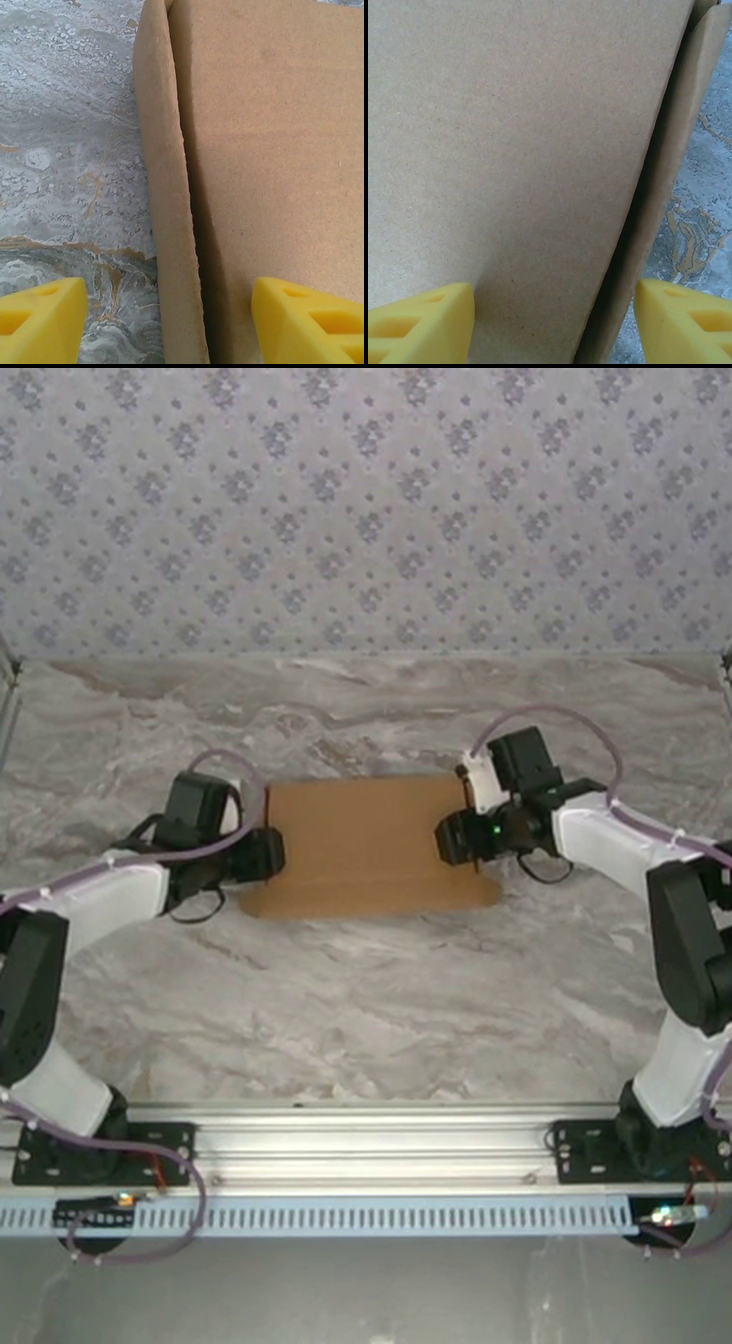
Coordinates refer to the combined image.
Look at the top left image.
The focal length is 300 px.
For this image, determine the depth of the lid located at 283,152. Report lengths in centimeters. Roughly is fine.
About 12 centimeters from the camera.
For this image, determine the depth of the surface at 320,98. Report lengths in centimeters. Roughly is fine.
About 13 centimeters from the camera.
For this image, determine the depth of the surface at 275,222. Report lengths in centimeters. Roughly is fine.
About 11 centimeters from the camera.
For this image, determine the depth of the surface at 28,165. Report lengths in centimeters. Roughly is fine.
About 13 centimeters from the camera.
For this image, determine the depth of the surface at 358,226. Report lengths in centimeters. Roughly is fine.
About 12 centimeters from the camera.
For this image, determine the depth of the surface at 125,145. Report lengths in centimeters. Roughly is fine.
About 14 centimeters from the camera.
